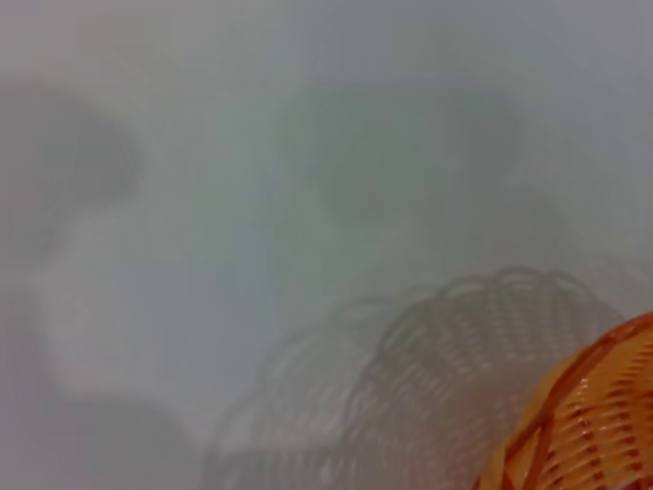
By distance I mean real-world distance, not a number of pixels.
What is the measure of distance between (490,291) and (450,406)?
0.051m

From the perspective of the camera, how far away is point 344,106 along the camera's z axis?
9.82 inches

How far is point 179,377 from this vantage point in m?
0.197

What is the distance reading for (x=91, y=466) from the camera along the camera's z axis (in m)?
0.180

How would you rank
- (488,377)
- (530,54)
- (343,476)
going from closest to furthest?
(343,476) < (488,377) < (530,54)

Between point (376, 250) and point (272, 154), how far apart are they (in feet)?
0.172

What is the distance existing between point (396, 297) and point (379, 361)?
0.025 metres

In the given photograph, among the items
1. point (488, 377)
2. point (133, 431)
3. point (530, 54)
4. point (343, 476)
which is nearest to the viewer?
point (133, 431)

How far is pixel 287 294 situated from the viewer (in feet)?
0.728

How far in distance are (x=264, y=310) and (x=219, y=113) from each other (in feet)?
0.219

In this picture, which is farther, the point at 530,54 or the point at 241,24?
the point at 530,54

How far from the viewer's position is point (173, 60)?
0.706 feet

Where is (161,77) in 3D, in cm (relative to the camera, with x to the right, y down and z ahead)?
(-5.2, -5.3, 21.2)

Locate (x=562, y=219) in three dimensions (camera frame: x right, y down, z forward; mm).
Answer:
(106, -11, 304)

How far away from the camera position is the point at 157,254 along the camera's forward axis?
0.657 ft

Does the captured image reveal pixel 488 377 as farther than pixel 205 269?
Yes

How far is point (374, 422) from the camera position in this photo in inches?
9.08

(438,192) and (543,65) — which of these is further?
(543,65)

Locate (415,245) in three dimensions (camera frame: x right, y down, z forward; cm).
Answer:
(3.4, 0.0, 25.6)

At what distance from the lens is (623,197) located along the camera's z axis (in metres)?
0.332

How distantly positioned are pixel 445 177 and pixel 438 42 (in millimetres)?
59

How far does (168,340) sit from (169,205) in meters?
0.041

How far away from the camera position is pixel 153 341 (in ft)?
0.640
